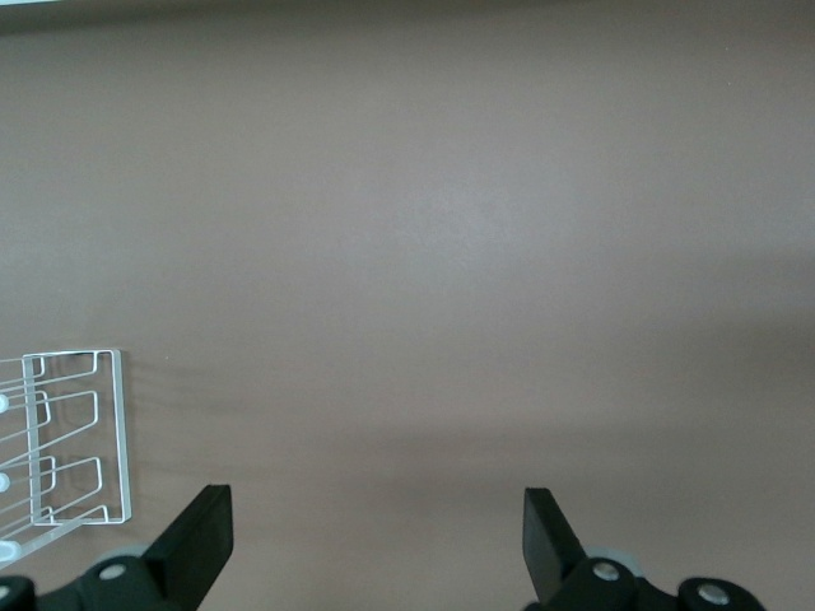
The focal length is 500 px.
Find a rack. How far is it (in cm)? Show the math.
Position in the image: (71, 439)
Edge pixels: (66, 350), (66, 533)
Span in the image = 533 − 350 = 183 px
Real span ≈ 23.2 cm
Depth = focal length × real span / span in the image = 500 × 23.2 / 183 = 63.4 cm
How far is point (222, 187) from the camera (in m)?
0.62
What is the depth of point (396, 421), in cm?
60.0
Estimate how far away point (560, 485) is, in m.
0.58
